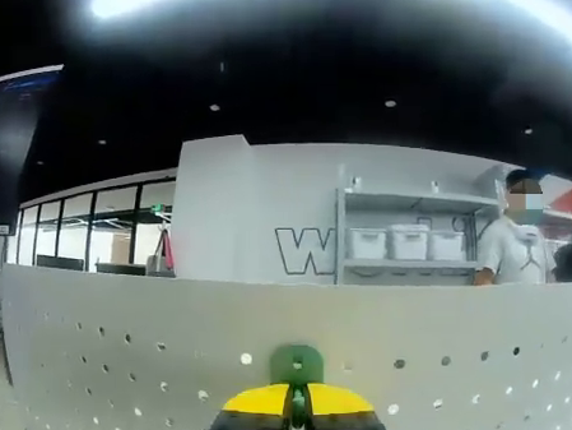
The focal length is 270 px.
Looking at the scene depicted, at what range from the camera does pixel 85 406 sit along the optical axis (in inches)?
4.83

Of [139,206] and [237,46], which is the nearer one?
[237,46]

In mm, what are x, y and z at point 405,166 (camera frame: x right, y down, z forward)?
(1260, -551, 2653)

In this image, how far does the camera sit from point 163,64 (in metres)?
1.86

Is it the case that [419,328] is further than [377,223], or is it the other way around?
[377,223]

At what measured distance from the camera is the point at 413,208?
2.33m

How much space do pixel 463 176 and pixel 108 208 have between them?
4.97 metres

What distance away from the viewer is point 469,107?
204.4 cm

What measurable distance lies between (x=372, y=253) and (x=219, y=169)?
1.79 m

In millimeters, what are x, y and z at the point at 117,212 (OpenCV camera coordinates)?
(-2636, -136, 3660)

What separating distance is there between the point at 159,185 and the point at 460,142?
394.5 centimetres

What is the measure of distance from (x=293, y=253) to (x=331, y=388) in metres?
2.53

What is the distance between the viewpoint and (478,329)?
10.4 centimetres

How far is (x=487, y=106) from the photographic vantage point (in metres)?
1.94

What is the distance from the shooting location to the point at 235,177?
9.048ft

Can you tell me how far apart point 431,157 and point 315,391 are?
10.133 feet

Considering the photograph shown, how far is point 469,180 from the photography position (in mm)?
2521

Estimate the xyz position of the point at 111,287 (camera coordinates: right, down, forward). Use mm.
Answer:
(-109, 40, 137)

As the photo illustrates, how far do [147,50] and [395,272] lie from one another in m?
2.80

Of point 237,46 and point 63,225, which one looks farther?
point 63,225

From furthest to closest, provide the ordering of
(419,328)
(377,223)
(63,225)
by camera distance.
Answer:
(63,225)
(377,223)
(419,328)

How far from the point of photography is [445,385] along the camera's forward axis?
0.10 metres

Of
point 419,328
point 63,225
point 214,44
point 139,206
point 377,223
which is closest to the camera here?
point 419,328
